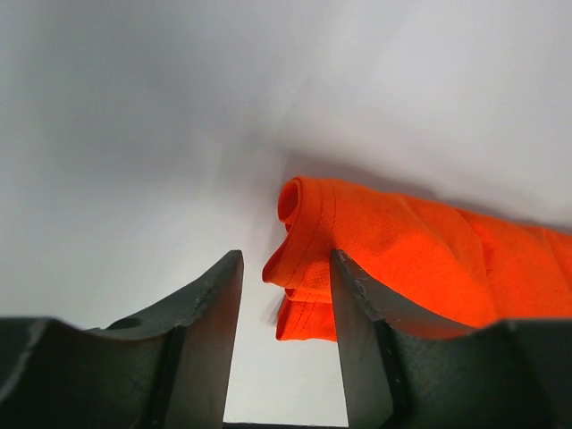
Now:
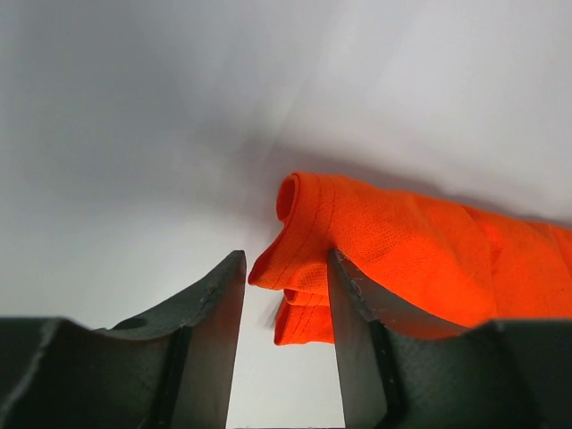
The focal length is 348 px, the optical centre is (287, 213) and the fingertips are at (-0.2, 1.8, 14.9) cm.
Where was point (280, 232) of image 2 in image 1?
[287, 234]
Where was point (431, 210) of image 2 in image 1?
[428, 213]
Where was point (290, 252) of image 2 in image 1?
[296, 253]
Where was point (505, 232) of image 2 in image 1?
[498, 235]
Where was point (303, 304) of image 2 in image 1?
[303, 300]
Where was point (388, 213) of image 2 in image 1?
[386, 215]
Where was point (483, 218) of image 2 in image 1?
[475, 220]
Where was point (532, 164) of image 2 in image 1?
[526, 169]
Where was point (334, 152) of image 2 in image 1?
[332, 155]
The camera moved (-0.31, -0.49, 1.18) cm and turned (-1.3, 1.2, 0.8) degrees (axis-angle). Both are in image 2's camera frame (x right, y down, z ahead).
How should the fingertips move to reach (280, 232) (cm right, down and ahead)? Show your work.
Same point in image 1: (287, 234)
Lens distortion: small
Without the rotation = (287, 234) rotated by (1.3, -1.2, -0.8) degrees = (280, 226)
Shift in y = 226 − 232 = -6 px, too small to triangulate
Depth by eye ≈ 15.1 cm
Right of the camera = (x − centre x) × depth / focal length = (280 − 287) × 15.1 / 348 = -0.3 cm
Down from the camera = (y − centre y) × depth / focal length = (232 − 213) × 15.1 / 348 = 0.8 cm
Offset = (right, down, depth) − fingertips = (-0.3, 0.8, 15.1) − (-0.2, 1.8, 14.9) = (-0.1, -1.0, 0.2) cm
Is that point where the fingertips would close? maybe
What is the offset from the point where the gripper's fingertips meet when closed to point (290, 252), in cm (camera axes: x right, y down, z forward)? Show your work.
Same point in image 1: (296, 253)
Lens distortion: small
Without the rotation = (296, 253) rotated by (1.3, -1.2, -0.8) degrees = (289, 245)
Shift in y = 245 − 252 = -7 px, too small to triangulate
Depth by eye ≈ 15.1 cm
Right of the camera = (x − centre x) × depth / focal length = (290 − 287) × 15.1 / 348 = 0.1 cm
Down from the camera = (y − centre y) × depth / focal length = (252 − 213) × 15.1 / 348 = 1.7 cm
Offset = (right, down, depth) − fingertips = (0.1, 1.7, 15.1) − (-0.2, 1.8, 14.9) = (0.3, -0.1, 0.2) cm
Is that point where the fingertips would close? yes
